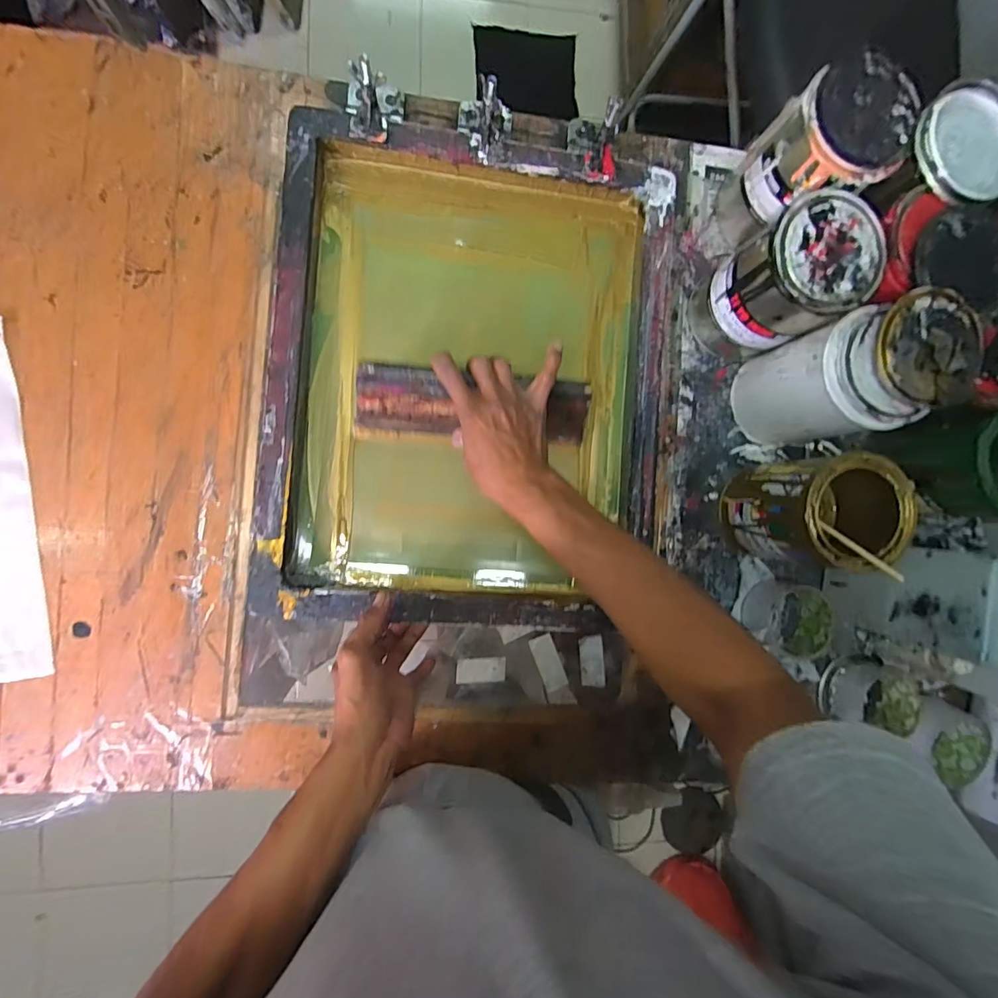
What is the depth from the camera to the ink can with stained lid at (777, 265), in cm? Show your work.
Opposite edges: (711, 353), (875, 211)
Actual size parallel to the image plane ≈ 22.4 cm
Apparent size = √((875 − 711)² + (353 − 211)²) = 217 px
Focal length ≈ 480 px
Depth = focal length × actual size / apparent size = 480 × 22.4 / 217 = 49.5 cm
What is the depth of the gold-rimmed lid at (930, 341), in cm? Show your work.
Opposite edges: (930, 288), (930, 409)
Actual size parallel to the image plane ≈ 10.4 cm
Apparent size = 409 − 288 = 121 px
Depth = focal length × actual size / apparent size = 480 × 10.4 / 121 = 41.3 cm
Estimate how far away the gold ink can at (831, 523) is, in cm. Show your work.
Opposite edges: (720, 494), (918, 523)
Actual size parallel to the image plane ≈ 20.9 cm
Apparent size = √((918 − 720)² + (523 − 494)²) = 200 px
Depth = focal length × actual size / apparent size = 480 × 20.9 / 200 = 50.2 cm
